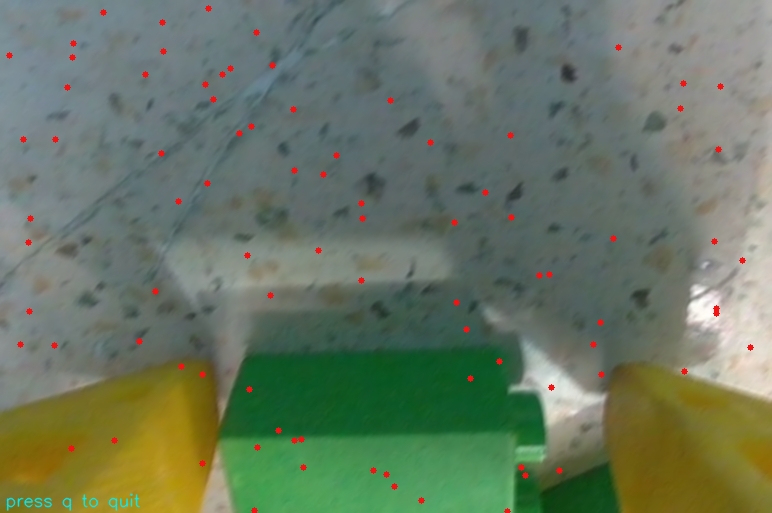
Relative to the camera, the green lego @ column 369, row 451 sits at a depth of 8 cm.
